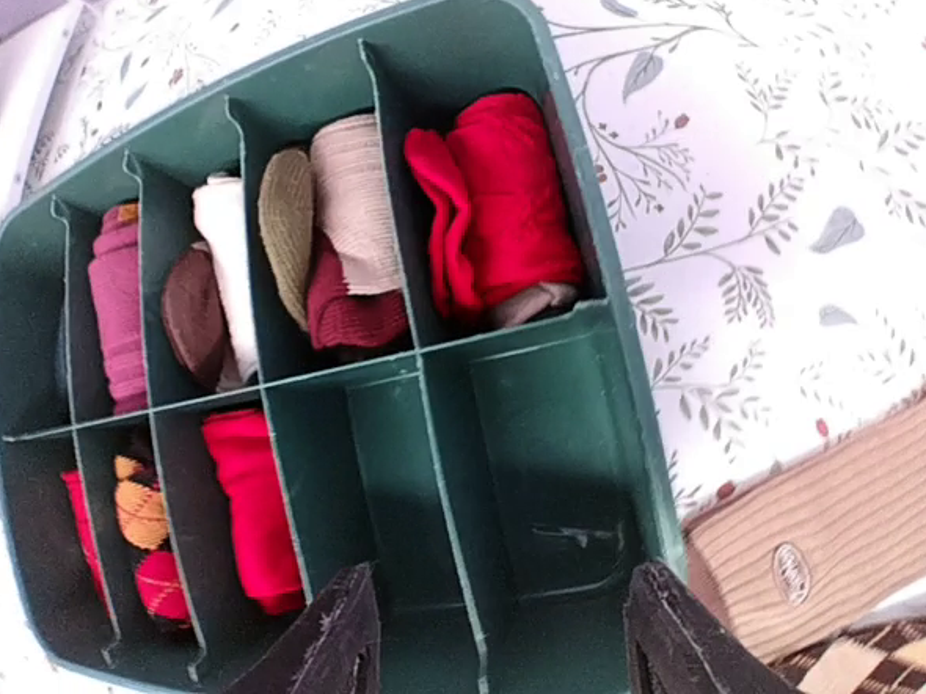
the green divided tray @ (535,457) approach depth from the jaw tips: 107 millimetres.
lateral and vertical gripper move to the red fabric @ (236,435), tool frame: Left by 108 millimetres and down by 44 millimetres.
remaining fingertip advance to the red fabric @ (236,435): 98 millimetres.
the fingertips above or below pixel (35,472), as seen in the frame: Below.
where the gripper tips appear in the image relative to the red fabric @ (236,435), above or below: Below.
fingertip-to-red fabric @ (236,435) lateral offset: Left by 108 millimetres.
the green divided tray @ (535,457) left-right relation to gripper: Right.
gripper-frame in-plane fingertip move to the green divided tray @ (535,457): Right by 16 millimetres and down by 58 millimetres.
